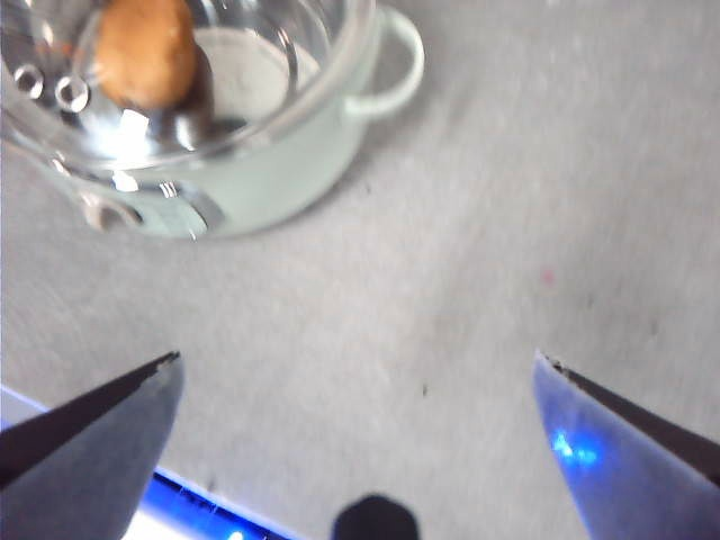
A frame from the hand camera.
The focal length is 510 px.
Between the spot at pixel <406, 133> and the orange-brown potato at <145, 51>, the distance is 0.206 m.
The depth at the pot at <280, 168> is 0.306 m.
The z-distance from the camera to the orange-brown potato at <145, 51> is 0.321 m.
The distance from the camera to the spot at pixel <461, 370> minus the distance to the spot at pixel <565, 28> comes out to -0.077 m.
